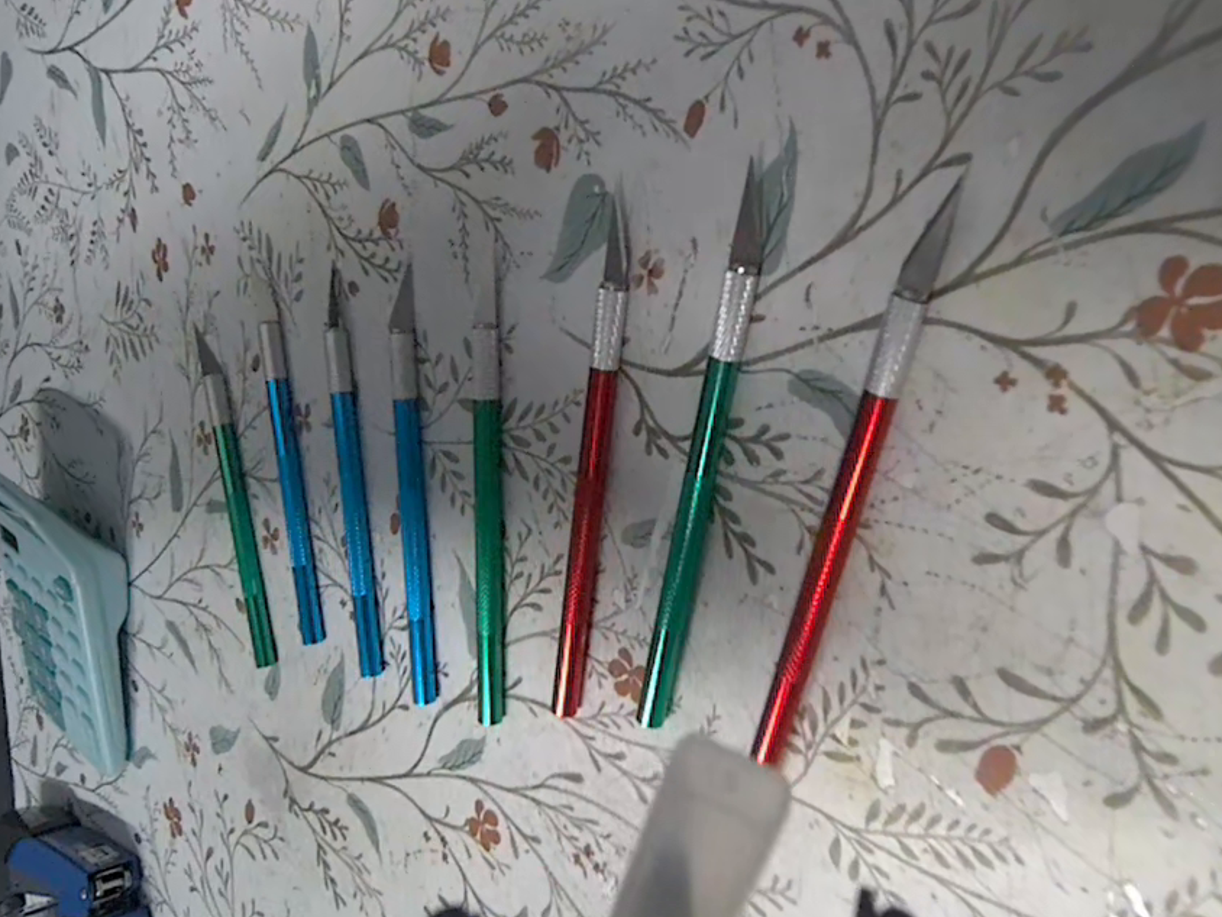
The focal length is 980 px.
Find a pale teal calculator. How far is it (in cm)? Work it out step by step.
Pixel: (61, 574)
Edge pixels: (32, 497), (122, 766)
Size in pixels = sqrt((122 - 32)^2 + (766 - 497)^2) = 284 px
Real size ≈ 13.4 cm
Distance from the camera = focal length * real size / size in pixels = 980 * 13.4 / 284 = 46.2 cm
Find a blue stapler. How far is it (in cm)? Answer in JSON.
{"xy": [71, 869], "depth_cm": 49.1}
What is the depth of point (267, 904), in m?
0.412
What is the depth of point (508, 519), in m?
0.293
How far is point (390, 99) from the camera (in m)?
0.315
